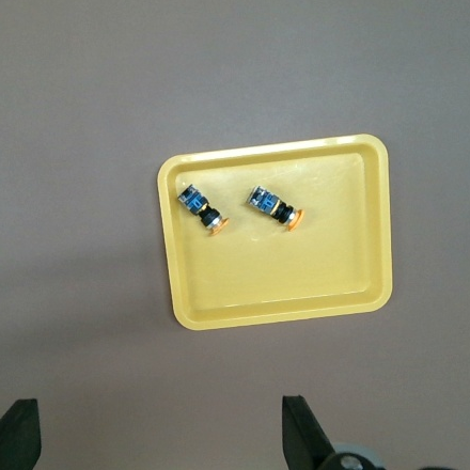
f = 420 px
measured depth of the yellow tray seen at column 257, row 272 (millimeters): 647
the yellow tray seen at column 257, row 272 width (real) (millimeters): 335
